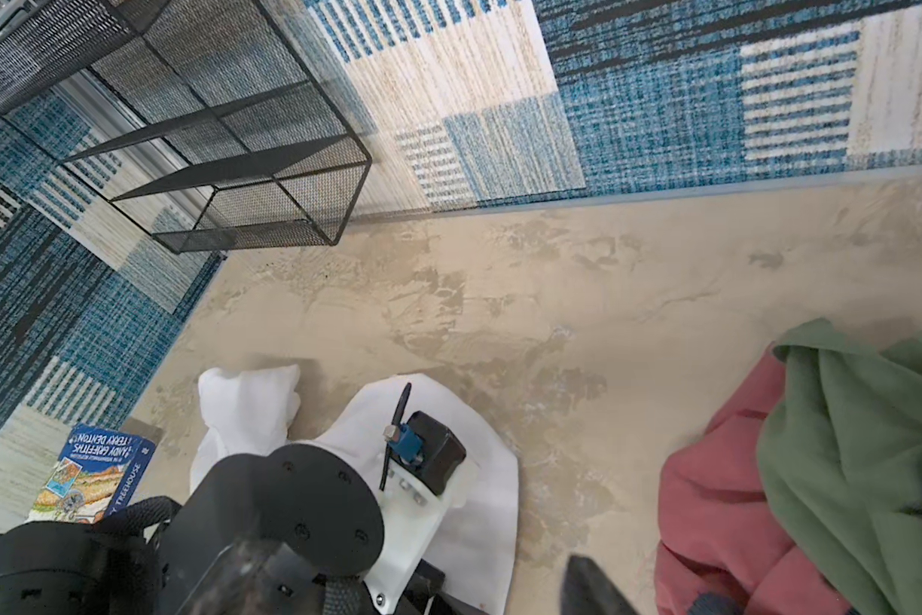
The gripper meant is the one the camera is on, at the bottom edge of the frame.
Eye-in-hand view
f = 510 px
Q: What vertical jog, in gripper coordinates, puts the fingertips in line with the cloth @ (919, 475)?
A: For the arm to point straight at the cloth @ (919, 475), its up/down shift in gripper coordinates is 7.0 cm down.
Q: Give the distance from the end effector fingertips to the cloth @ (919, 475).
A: From the end effector fingertips to the cloth @ (919, 475) it is 24.8 cm.
